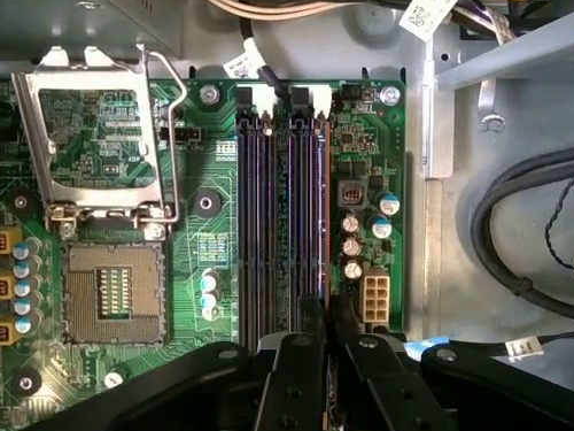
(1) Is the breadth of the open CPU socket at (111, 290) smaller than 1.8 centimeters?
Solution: No.
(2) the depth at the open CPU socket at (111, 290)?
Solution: Somewhere near 7.2 inches.
